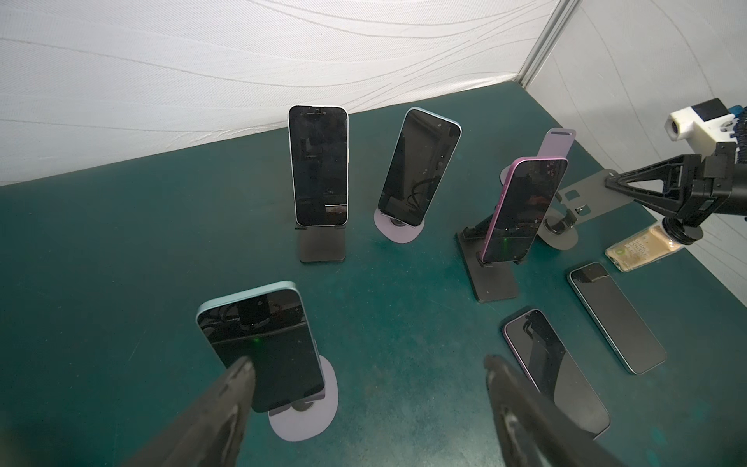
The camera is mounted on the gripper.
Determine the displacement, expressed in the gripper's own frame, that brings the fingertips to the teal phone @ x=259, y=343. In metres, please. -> left 0.085, then down 0.084, then forward 0.085
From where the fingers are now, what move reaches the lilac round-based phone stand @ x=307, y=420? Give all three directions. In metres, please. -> left 0.069, then down 0.242, then forward 0.117
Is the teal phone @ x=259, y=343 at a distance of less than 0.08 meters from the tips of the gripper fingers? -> No.
